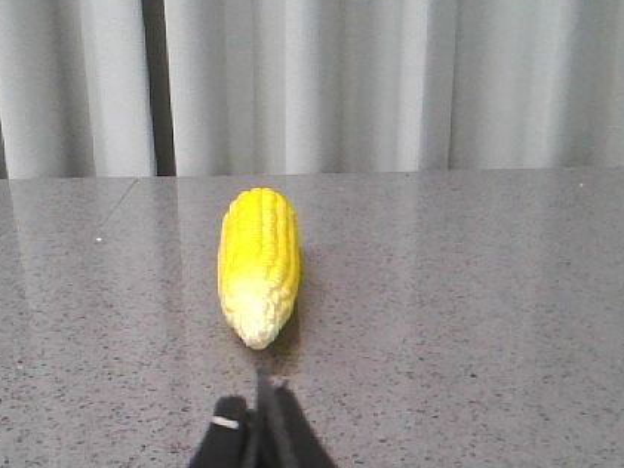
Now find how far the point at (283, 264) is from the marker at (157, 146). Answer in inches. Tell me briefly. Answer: This image doesn't seem to have a marker in it.
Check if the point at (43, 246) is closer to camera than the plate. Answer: I can't find the plate in this picture.
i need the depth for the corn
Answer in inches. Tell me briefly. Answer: Looks like 15.0 inches.
